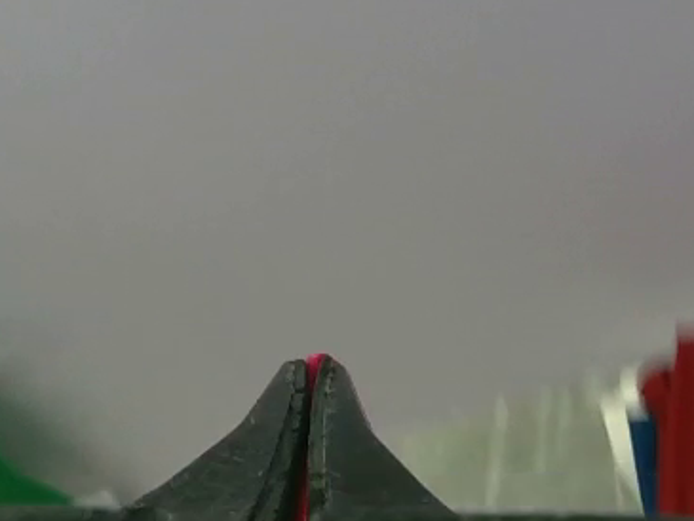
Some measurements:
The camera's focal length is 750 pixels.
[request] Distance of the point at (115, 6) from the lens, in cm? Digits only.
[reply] 51.0
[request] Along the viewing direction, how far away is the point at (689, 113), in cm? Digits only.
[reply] 55.0
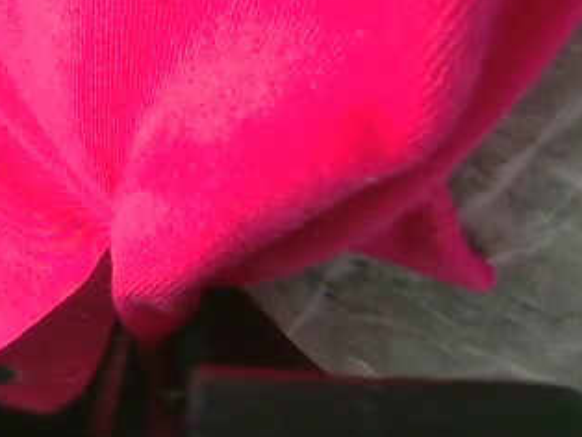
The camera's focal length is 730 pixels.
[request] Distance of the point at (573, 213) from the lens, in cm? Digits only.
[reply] 8.8
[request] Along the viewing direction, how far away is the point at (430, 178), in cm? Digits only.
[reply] 9.1
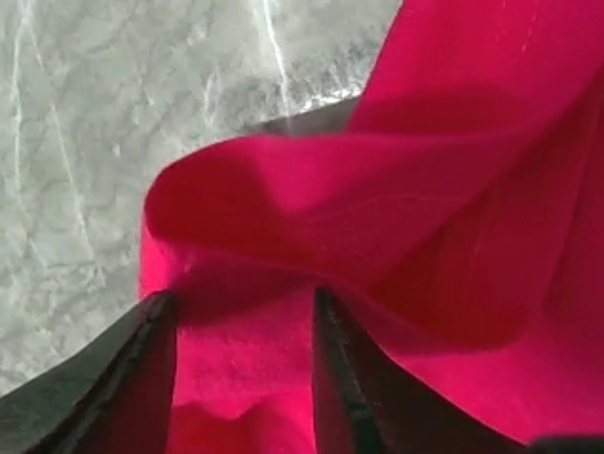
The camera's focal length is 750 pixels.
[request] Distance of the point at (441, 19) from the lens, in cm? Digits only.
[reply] 12.7
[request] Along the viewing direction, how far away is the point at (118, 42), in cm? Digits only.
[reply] 17.5
